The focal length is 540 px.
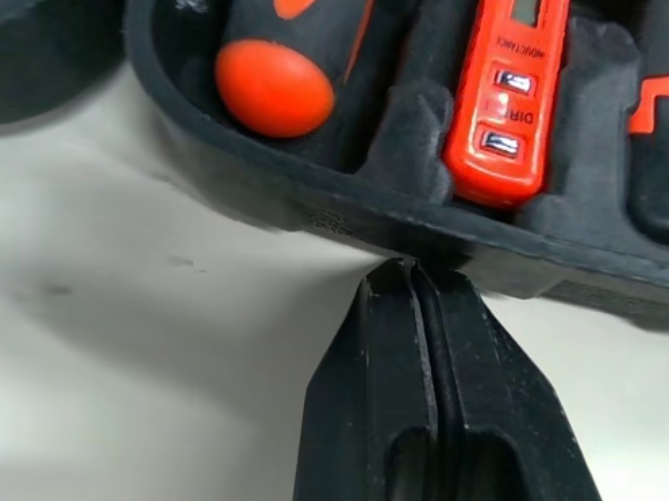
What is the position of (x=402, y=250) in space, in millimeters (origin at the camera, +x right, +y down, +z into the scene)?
(12, 0, 91)

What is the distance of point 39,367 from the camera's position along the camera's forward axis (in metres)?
0.091

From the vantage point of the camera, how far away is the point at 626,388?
0.314 ft

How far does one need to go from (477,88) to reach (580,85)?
2.0cm

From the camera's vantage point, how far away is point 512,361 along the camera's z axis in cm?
6.8

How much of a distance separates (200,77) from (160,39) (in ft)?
0.035

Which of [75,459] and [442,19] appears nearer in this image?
[75,459]

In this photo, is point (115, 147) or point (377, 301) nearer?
point (377, 301)

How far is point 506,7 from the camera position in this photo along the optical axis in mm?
101

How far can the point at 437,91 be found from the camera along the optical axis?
0.094 metres

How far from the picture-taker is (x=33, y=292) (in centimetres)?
9.6

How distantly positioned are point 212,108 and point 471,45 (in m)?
0.050

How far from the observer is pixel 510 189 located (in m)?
0.089

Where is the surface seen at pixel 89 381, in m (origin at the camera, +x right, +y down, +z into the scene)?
(-0.041, 0.022, 0.091)

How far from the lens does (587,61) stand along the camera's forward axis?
98 millimetres

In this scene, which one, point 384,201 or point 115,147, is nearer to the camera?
point 384,201

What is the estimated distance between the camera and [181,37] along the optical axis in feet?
0.313

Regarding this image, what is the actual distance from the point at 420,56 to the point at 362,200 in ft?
0.141

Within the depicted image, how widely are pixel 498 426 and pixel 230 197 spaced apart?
6.2cm

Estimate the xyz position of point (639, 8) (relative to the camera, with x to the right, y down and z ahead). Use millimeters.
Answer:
(65, -52, 109)

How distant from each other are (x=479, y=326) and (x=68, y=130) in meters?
0.087
